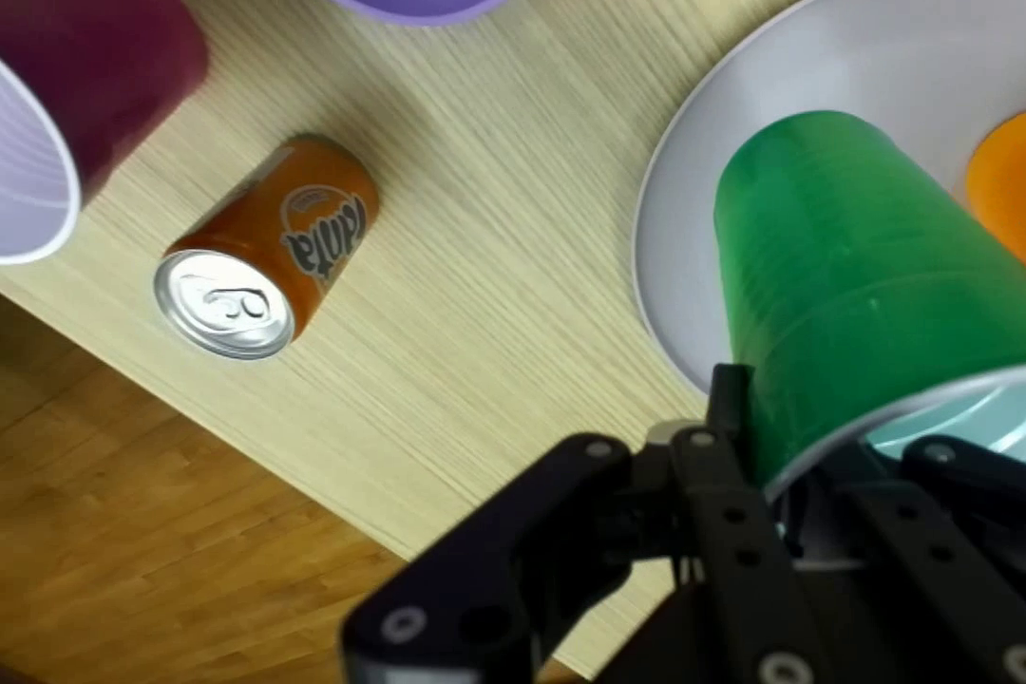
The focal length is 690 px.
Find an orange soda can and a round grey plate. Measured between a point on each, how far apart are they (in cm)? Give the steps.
Orange soda can: at (249, 269), depth ≈ 26.0 cm
Round grey plate: at (933, 67), depth ≈ 29.6 cm
Difference across the image ≈ 28.7 cm
Depth difference = 29.6 - 26.0 = 3.6 cm
Distance = √(difference across the image² + depth difference²) = √(28.7² + 3.6²) = 28.9 cm
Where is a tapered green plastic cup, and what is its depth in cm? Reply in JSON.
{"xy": [907, 340], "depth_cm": 12.1}
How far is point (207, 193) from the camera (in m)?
0.358
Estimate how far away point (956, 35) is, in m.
0.287
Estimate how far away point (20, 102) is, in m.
0.276
